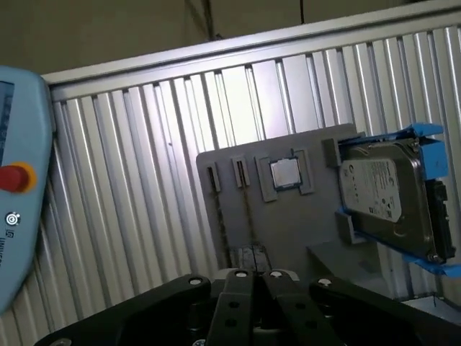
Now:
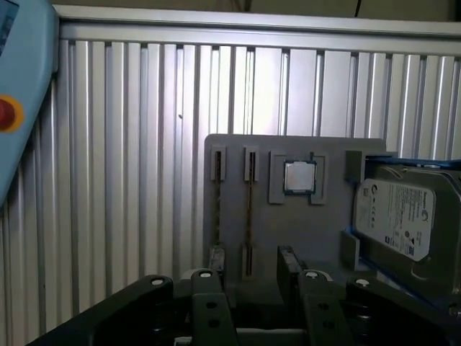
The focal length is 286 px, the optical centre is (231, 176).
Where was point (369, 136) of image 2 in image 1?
[340, 122]
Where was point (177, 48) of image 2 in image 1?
[154, 86]
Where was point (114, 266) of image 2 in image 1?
[142, 289]
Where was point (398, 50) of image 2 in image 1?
[345, 43]
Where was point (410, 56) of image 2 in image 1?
[357, 45]
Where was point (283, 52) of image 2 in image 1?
[246, 68]
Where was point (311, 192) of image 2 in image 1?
[299, 184]
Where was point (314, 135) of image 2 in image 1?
[291, 133]
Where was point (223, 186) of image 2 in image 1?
[221, 196]
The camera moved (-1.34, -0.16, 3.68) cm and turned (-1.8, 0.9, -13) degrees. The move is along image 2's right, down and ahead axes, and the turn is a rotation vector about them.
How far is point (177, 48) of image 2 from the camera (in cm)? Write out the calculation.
Same point in image 1: (154, 86)
Lens distortion: small
With the camera's turn undone = (154, 86) rotated by (1.8, -0.9, 13) degrees = (172, 60)
Disparity in y = 60 - 48 = 12 px
Pixels from centre = 60 - 176 = -116 px
Depth = (focal length · move down - pixels from centre · move ahead) / disparity = (286 · (-0.16) - (-116) · 3.68) / 12 = (-45.76 - (-426.88)) / 12 = 381.12 / 12 = 31.8 cm
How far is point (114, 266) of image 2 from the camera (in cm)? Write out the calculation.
Same point in image 1: (142, 289)
Lens distortion: small
With the camera's turn undone = (142, 289) rotated by (1.8, -0.9, 13) degrees = (116, 256)
Disparity in y = 256 - 266 = -10 px
Pixels from centre = 256 - 176 = 80 px
Depth = (focal length · move down - pixels from centre · move ahead) / disparity = (286 · (-0.16) - 80 · 3.68) / (-10) = (-45.76 - 294.4) / (-10) = -340.16 / (-10) = 34.0 cm
